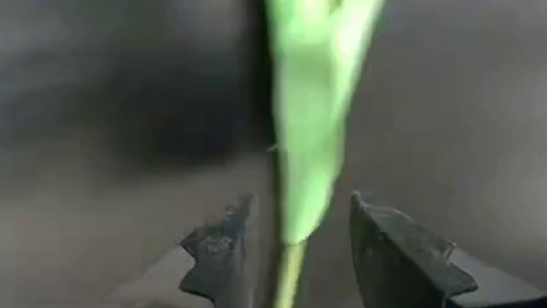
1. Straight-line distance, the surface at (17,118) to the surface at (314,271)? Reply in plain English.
The surface at (314,271) lies at a distance from the surface at (17,118) of about 4.2 inches.
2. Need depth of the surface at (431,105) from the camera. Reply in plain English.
Looking through the camera, the surface at (431,105) is about 5.6 inches away.
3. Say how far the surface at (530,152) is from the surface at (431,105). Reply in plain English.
The surface at (431,105) lies at a distance from the surface at (530,152) of about 2.1 inches.
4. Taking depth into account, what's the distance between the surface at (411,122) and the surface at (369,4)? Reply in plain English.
Measured point to point, the surface at (411,122) and the surface at (369,4) are 1.9 inches apart.
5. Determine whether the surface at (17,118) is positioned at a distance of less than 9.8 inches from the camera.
yes
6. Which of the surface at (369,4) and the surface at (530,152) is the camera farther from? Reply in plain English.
Between the surface at (369,4) and the surface at (530,152), the one lying at greater depth is the surface at (530,152).
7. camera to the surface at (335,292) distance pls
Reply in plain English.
The camera is separated from the surface at (335,292) by 6.3 inches.
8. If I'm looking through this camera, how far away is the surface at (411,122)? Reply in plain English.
The z-distance from the camera to the surface at (411,122) is 5.6 inches.
